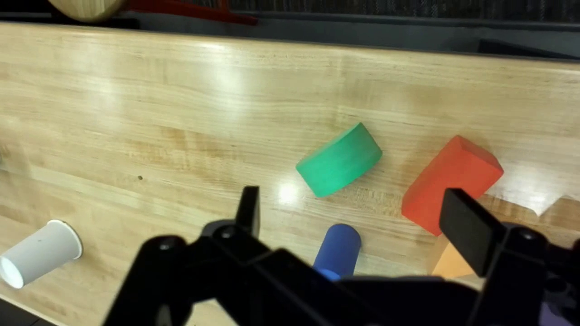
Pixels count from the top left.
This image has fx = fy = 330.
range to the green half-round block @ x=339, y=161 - 29.0 centimetres
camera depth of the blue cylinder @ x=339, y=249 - 31.8 centimetres
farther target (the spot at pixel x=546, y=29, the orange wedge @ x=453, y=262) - the spot at pixel x=546, y=29
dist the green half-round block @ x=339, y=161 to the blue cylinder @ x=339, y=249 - 8.9 centimetres
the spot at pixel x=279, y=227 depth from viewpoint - 39.1 centimetres
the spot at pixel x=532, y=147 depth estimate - 26.9 centimetres
